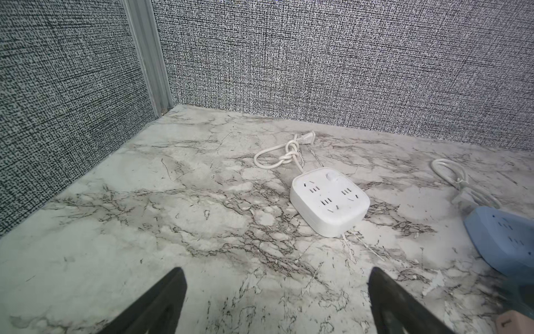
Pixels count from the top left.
Input: What's the distance between the gripper's fingertips and the blue square socket block? Answer in centimeters.
Output: 32.6
Input: Which side of the fingers is the white cube socket on, and how far over? Answer in centimeters.
Output: right by 7.9
Input: What advance is still needed to bring the fingertips level with the white cube socket? Answer in centimeters.
Output: 15.6
